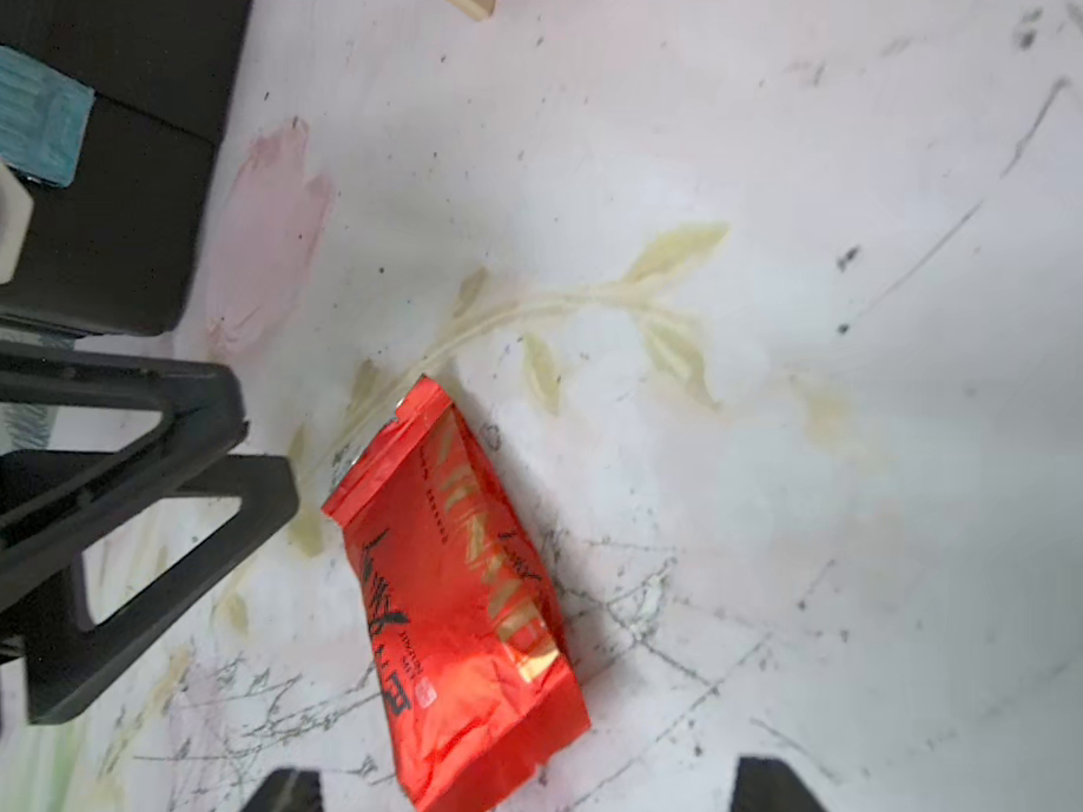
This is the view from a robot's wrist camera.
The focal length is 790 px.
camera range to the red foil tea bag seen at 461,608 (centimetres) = 18.6
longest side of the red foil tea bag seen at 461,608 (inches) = 4.1
